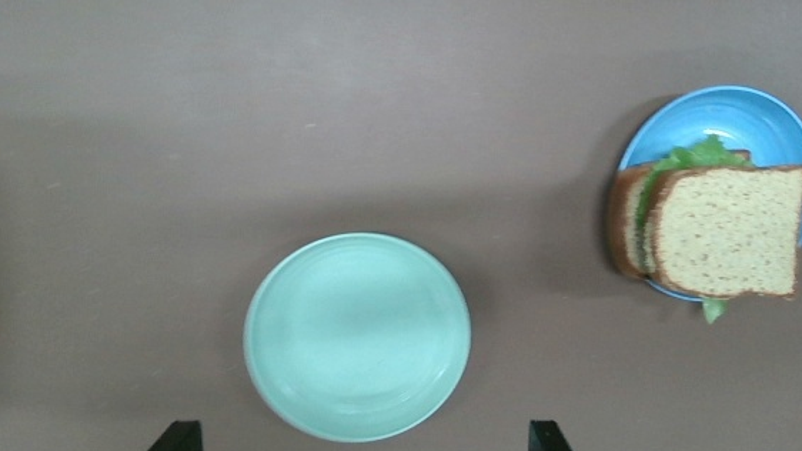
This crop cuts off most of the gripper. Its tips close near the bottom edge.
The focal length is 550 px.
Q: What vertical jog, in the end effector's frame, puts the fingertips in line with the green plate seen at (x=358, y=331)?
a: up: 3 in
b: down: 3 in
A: b
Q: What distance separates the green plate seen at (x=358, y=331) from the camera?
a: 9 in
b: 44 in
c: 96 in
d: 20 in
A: d
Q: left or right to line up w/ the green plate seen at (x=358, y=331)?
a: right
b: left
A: b
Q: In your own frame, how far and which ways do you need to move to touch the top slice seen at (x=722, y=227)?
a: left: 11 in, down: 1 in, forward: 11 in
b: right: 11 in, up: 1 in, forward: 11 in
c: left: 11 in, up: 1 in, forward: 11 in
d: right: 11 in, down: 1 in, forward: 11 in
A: b
